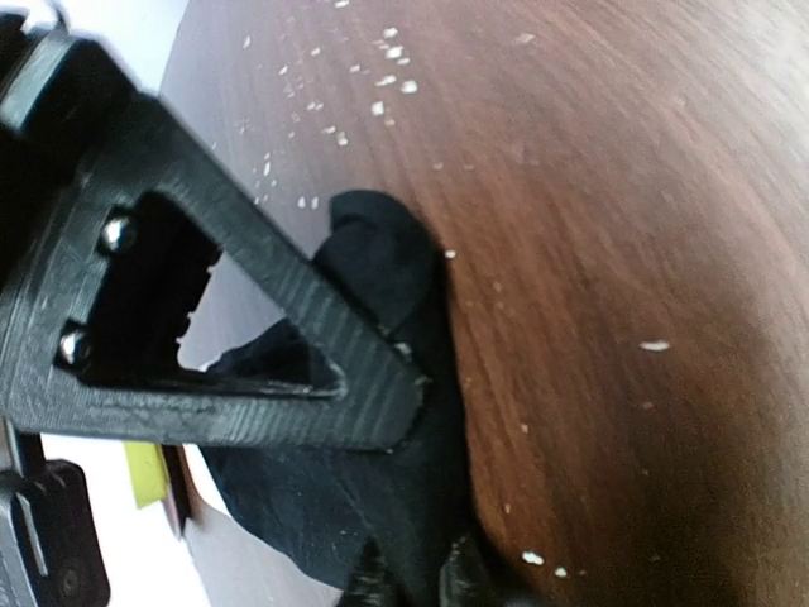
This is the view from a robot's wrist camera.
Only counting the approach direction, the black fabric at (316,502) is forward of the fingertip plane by 3 centimetres.
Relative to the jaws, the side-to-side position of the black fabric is 3 centimetres left.
